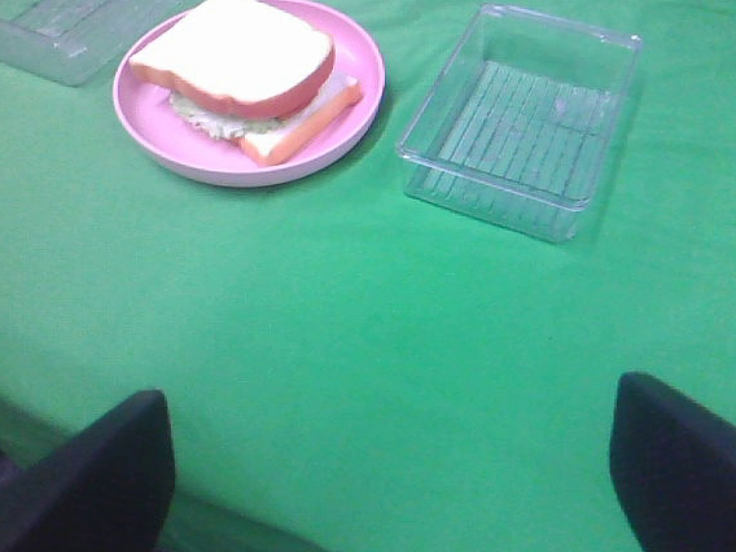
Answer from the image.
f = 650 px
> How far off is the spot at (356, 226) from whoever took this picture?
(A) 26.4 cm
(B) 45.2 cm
(B)
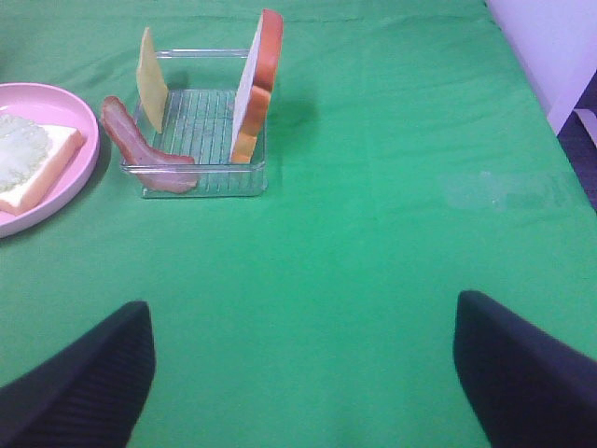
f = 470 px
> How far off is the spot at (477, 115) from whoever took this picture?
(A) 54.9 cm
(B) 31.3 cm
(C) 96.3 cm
(A)
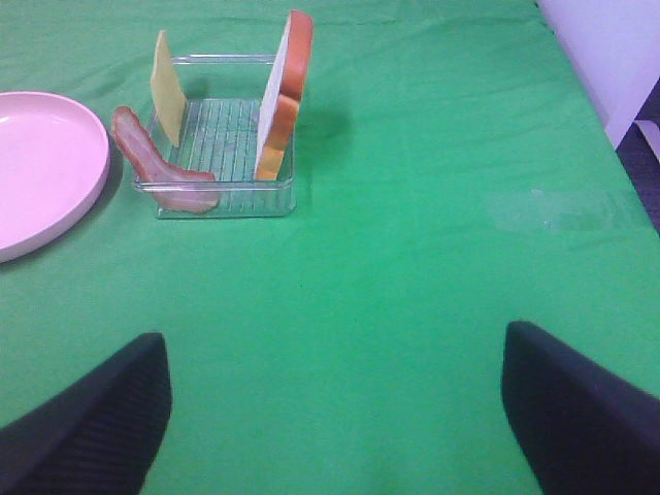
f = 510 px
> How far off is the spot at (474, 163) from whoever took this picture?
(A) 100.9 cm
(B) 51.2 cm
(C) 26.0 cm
(B)
